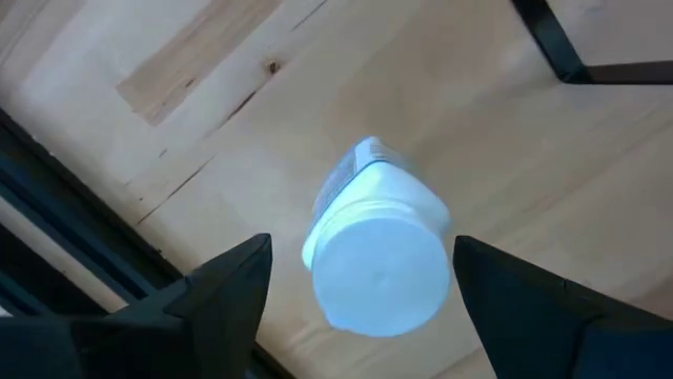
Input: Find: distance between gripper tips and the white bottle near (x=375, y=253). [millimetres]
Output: 23 millimetres
